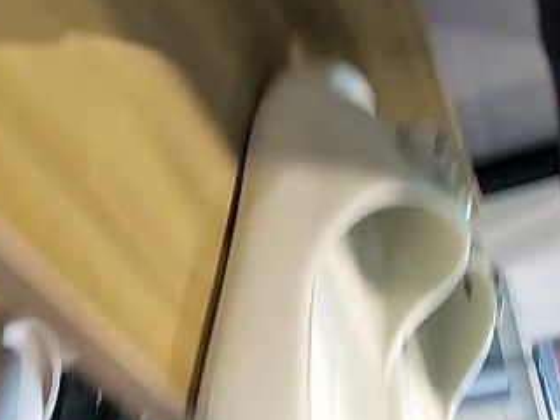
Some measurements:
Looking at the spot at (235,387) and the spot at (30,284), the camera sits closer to the spot at (30,284).
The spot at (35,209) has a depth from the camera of fifteen centimetres.
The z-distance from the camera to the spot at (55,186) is fifteen centimetres.
